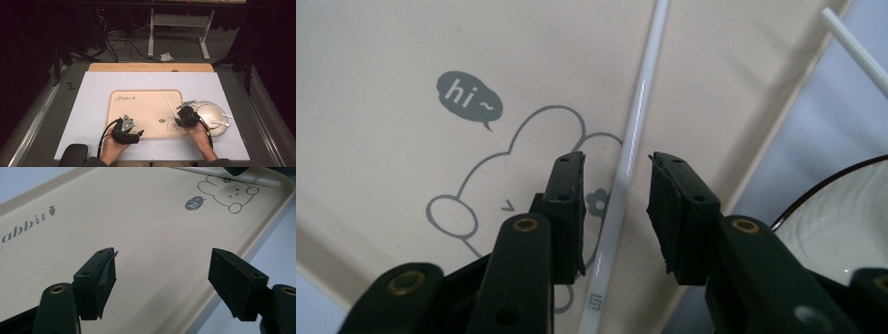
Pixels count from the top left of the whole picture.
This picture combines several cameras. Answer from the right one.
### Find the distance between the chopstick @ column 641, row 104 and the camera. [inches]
Roughly 5.2 inches

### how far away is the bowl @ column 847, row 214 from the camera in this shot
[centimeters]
Roughly 11.4 centimeters

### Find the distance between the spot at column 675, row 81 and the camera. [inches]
Roughly 5.3 inches

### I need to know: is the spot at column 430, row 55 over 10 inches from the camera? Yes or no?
No

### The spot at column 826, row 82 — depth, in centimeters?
Roughly 14.1 centimeters

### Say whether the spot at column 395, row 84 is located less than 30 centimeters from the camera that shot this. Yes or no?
Yes

